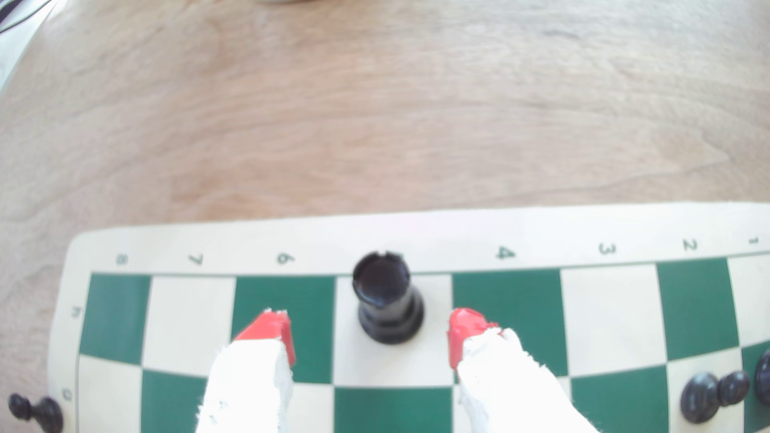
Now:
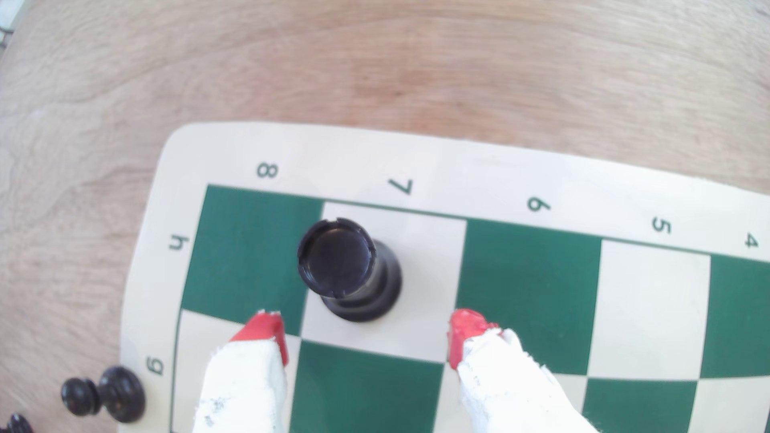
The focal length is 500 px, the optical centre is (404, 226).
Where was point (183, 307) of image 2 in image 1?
[80, 353]
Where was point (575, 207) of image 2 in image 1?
[315, 255]
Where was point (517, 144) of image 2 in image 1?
[273, 217]
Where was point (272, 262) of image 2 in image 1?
[126, 319]
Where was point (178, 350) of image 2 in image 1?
[78, 382]
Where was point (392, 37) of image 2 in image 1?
[197, 155]
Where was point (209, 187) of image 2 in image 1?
[92, 273]
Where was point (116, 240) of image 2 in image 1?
[44, 314]
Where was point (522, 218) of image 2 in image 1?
[275, 270]
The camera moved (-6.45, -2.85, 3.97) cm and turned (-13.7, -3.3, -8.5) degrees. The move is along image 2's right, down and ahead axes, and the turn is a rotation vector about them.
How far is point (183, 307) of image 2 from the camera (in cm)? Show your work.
Match in image 1: (80, 353)
Lens distortion: too large to triangulate
Estimated depth ~ 12.8 cm
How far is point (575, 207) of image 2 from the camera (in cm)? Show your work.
Match in image 1: (315, 255)
Lens distortion: too large to triangulate
Estimated depth ~ 12.7 cm
